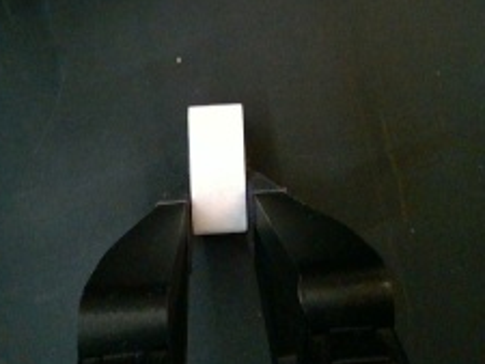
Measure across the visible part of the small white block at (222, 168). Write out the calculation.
True size ≈ 2.0 cm
Edge pixels: (189, 170), (243, 168)
Size in the image = √((243 - 189)² + (170 - 168)²) = 54 px
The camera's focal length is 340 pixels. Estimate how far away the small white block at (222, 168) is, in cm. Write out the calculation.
Distance from the camera = focal length × true size / size in the image = 340 × 2.0 / 54 = 12.6 cm
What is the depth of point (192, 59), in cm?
16.1
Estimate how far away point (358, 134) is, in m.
0.16
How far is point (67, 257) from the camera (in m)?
0.16
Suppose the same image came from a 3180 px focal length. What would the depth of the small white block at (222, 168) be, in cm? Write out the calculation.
Distance from the camera = focal length × true size / size in the image = 3180 × 2.0 / 54 = 117.8 cm
